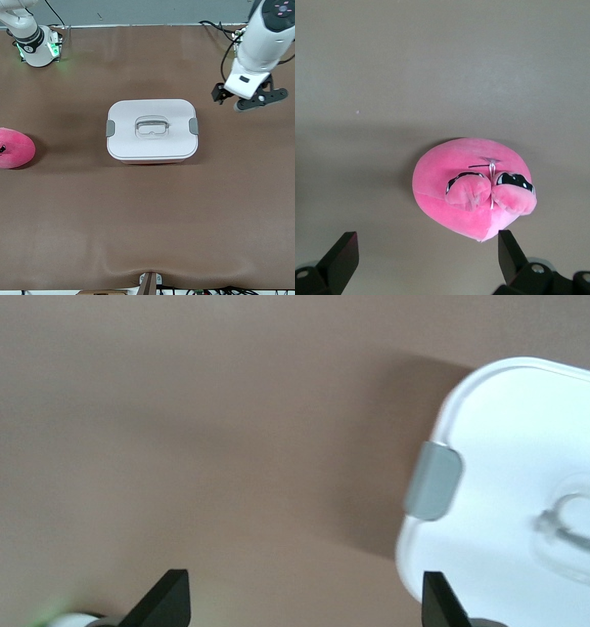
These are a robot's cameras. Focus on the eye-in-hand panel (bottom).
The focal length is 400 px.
TCP correction for the box lid at (532, 448):
right by 6.8 in, up by 1.7 in
forward distance from the gripper tips along the tool axis to the box lid at (532, 448):
6.1 in
